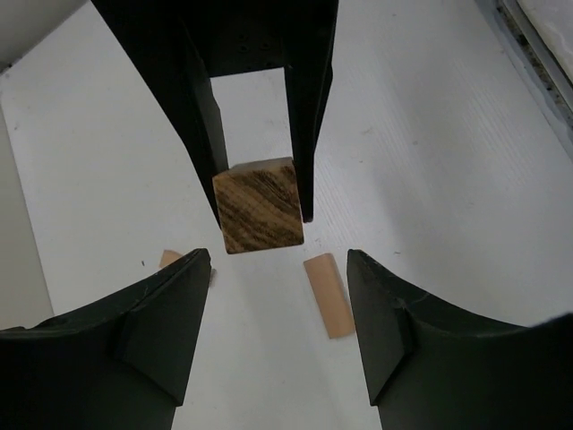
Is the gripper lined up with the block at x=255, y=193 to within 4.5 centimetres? yes
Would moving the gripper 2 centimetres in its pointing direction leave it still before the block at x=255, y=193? no
